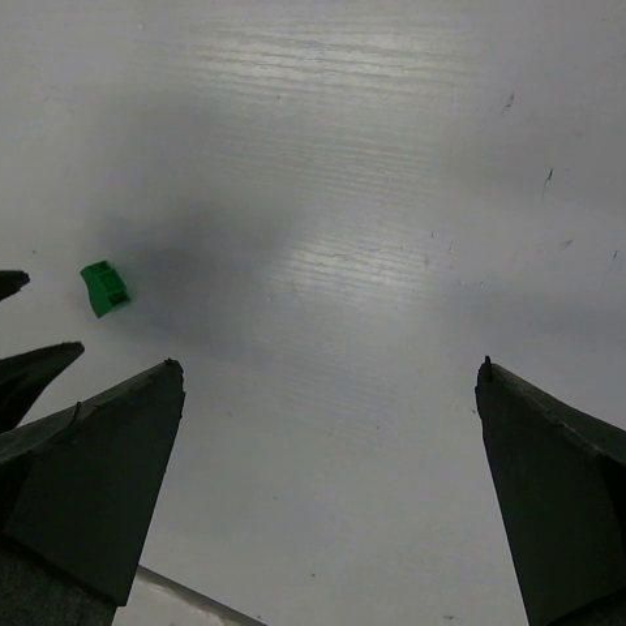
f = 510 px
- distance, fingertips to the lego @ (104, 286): 23.8 centimetres
